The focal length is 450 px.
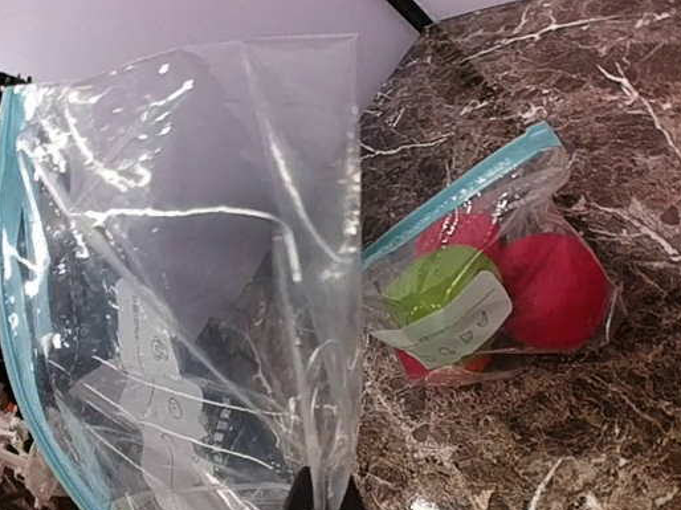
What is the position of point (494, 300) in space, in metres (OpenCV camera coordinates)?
(0.084, 0.024, 0.237)

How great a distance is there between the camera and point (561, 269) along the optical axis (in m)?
0.242

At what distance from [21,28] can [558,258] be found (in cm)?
80.7

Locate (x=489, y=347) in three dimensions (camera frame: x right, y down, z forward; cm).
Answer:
(8.8, 5.5, 25.5)

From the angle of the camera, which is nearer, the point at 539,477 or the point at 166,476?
the point at 166,476

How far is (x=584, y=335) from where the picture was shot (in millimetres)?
254

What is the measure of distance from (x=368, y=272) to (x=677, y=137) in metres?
0.278

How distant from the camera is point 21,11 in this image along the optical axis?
542 mm

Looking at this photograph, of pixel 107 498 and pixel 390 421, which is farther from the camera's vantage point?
pixel 390 421

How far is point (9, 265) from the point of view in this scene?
0.409 ft

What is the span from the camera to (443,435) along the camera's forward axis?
331 millimetres

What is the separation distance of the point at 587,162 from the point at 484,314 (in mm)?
217

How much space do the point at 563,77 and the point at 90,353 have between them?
0.503 m

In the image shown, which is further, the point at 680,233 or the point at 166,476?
the point at 680,233

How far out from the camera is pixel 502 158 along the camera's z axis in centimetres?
22.3

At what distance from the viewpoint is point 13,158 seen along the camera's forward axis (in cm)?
12.3

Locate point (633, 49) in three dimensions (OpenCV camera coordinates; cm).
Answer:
(30.4, -21.0, 36.9)

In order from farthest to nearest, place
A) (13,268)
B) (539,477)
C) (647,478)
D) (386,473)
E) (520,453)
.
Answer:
(386,473) > (520,453) > (539,477) > (647,478) > (13,268)

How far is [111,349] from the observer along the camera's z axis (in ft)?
0.427

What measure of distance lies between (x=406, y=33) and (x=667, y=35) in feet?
1.962

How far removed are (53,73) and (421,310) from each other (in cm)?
70.0

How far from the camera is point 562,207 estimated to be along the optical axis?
357 mm

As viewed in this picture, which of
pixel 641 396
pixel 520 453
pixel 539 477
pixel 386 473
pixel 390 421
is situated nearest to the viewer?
pixel 641 396
